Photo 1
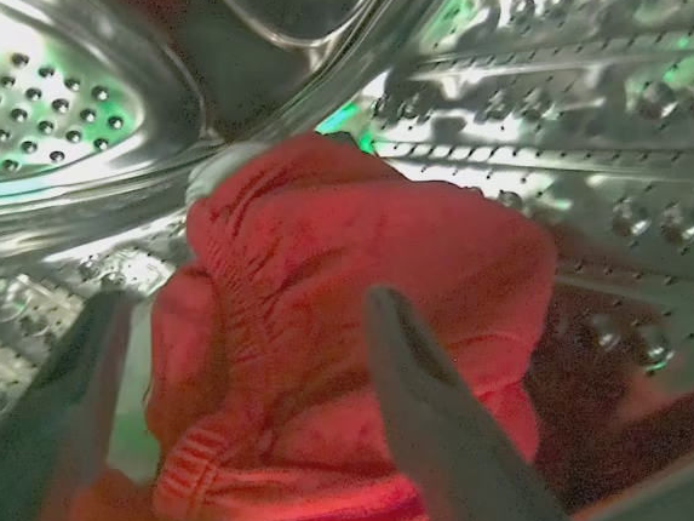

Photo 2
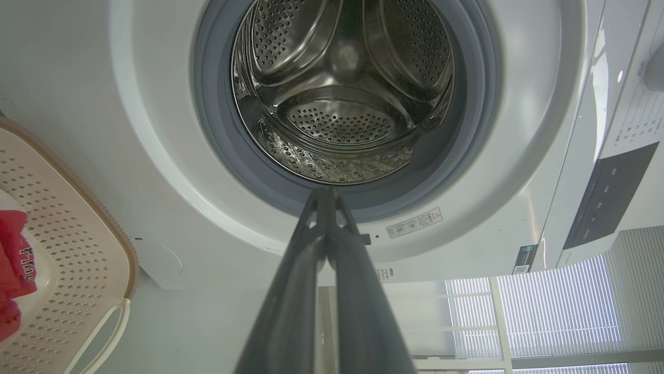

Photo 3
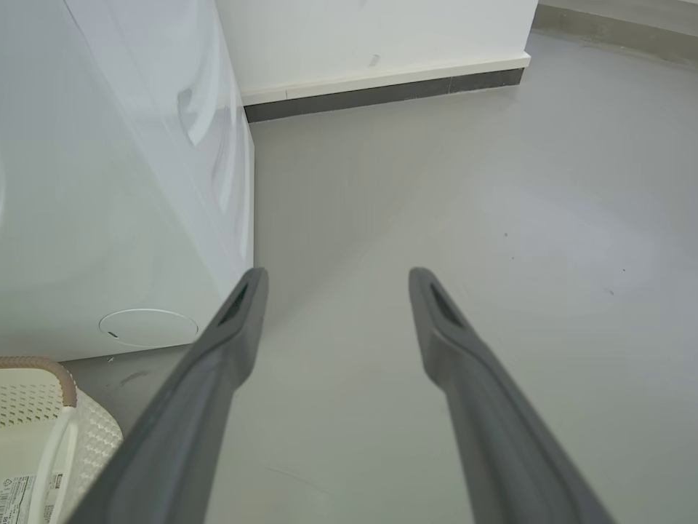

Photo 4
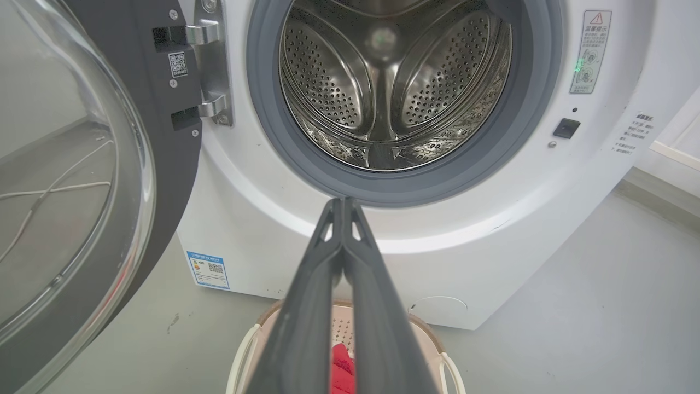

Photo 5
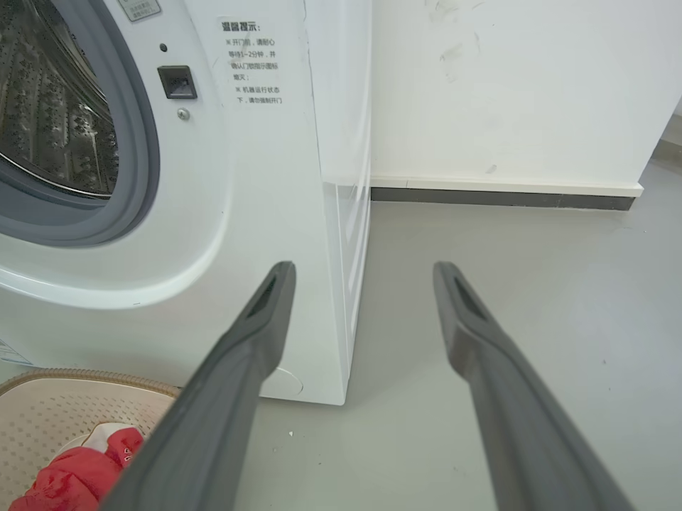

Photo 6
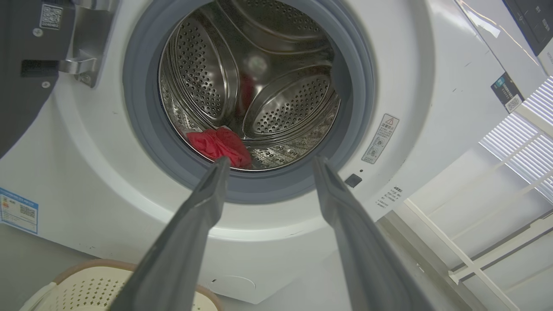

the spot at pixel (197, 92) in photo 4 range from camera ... 280 mm.
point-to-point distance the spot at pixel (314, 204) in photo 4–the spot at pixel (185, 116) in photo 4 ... 209 mm.
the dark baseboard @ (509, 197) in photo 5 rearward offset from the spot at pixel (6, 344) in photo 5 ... 348 mm.
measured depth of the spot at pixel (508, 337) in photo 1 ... 169 mm.
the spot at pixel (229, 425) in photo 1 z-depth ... 162 mm.
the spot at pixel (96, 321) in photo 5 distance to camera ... 461 mm.
